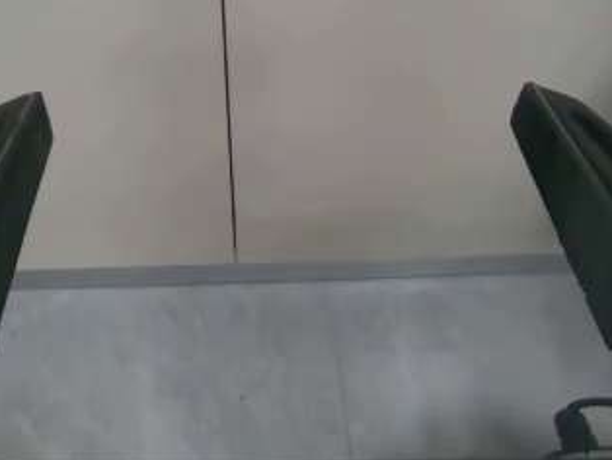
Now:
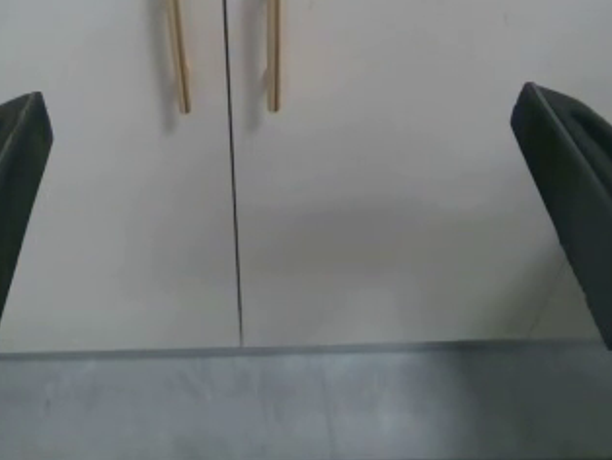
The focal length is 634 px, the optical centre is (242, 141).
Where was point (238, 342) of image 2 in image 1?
[232, 258]
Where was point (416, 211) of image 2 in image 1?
[444, 74]
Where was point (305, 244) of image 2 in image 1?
[310, 121]
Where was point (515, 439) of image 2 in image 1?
[554, 374]
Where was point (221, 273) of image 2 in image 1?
[211, 162]
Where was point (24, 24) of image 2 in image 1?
out of view
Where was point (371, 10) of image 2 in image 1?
out of view
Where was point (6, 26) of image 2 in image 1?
out of view
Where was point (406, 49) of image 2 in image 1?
out of view
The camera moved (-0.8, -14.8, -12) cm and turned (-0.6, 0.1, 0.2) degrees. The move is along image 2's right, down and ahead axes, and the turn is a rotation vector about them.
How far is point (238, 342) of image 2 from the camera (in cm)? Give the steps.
Same point in image 1: (232, 258)
Lens distortion: small
With the camera's turn undone = (232, 258) rotated by (0.6, -0.1, -0.2) degrees = (231, 251)
Disparity in y = 251 − 342 = -91 px
Pixels from centre = 251 − 141 = 110 px
Depth = (focal length × move down − pixels from centre × move ahead) ÷ disparity = (634 × (-14.8) − 110 × (-12)) ÷ (-91) = (-9383.2 − (-1320)) ÷ (-91) = -8063.2 ÷ (-91) = 88.6 cm
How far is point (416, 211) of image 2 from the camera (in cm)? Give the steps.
Same point in image 1: (444, 74)
Lens distortion: small
With the camera's turn undone = (444, 74) rotated by (0.6, -0.1, -0.2) degrees = (443, 67)
Disparity in y = 67 − 211 = -144 px
Pixels from centre = 67 − 141 = -74 px
Depth = (focal length × move down − pixels from centre × move ahead) ÷ disparity = (634 × (-14.8) − (-74) × (-12)) ÷ (-144) = (-9383.2 − 888) ÷ (-144) = -10271.2 ÷ (-144) = 71.3 cm
